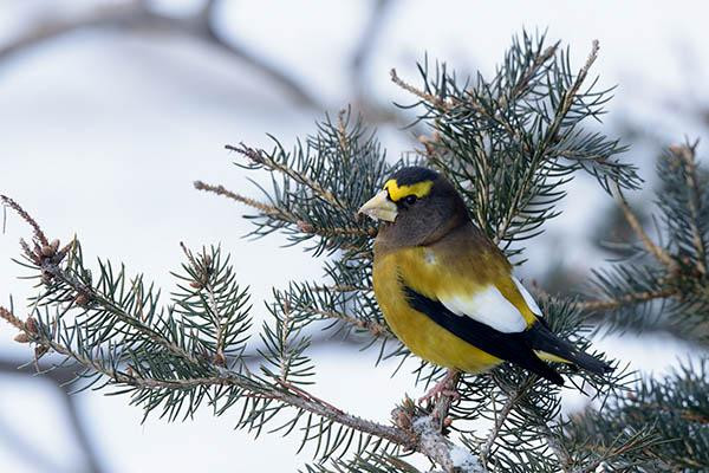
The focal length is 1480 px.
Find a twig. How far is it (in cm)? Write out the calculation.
Location: (284, 214)
Edges: (194, 186), (373, 235)
Span in pixels = √((373 - 194)² + (235 - 186)²) = 186 px
Actual span ≈ 9.0 cm
Distance = focal length · actual span / span in pixels = 1480 · 9.0 / 186 = 71.6 cm
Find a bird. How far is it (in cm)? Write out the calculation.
Location: (455, 287)
Edges: (377, 193), (559, 384)
Span in pixels = √((559 - 377)² + (384 - 193)²) = 264 px
Actual span ≈ 13.5 cm
Distance = focal length · actual span / span in pixels = 1480 · 13.5 / 264 = 75.7 cm
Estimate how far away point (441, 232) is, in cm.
78.2
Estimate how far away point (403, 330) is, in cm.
72.5
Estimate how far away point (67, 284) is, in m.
0.60
